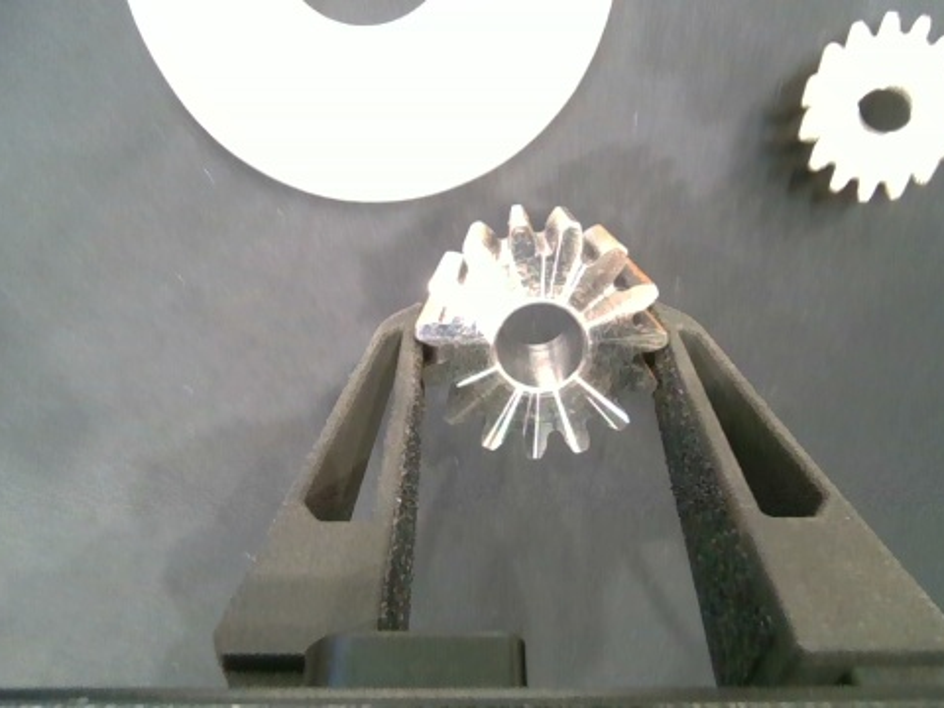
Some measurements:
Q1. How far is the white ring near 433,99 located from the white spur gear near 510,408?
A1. roughly 4.2 inches

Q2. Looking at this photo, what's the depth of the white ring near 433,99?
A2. The white ring near 433,99 sits about 7.0 inches away.

